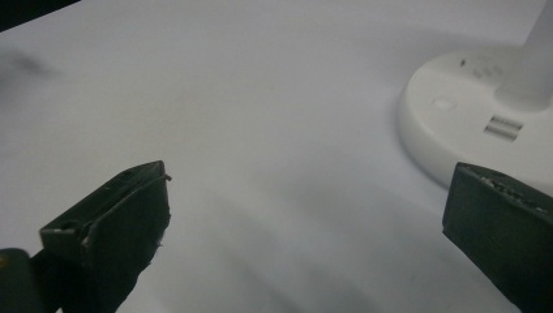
Judging by eye, the spot at (351, 140) is 7.5 inches from the camera.
The camera sees the spot at (265, 274) at a depth of 5.5 inches.
The camera sees the spot at (438, 90) at a depth of 6.6 inches.
Between the spot at (219, 194) and the spot at (63, 174), the one that comes first in depth is the spot at (219, 194).
From the lens, the spot at (254, 294) is about 5.3 inches away.
The spot at (393, 111) is at a depth of 8.0 inches.
